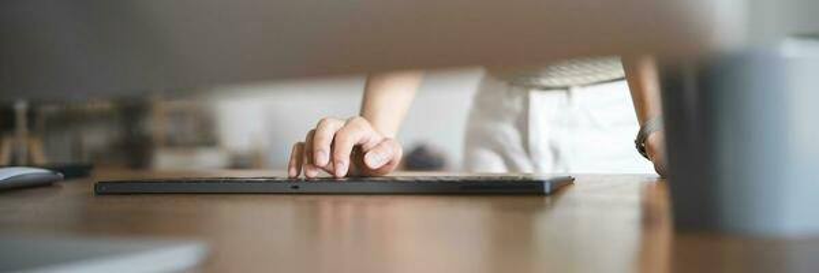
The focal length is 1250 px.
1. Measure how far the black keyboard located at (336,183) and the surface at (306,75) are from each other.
40.6 centimeters
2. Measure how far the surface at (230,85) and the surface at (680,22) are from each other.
25.8 centimeters
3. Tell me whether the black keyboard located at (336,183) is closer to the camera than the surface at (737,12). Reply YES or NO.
NO
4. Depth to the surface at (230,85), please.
72.6 centimeters
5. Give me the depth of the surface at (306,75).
71.2 centimeters
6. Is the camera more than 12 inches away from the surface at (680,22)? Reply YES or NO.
YES
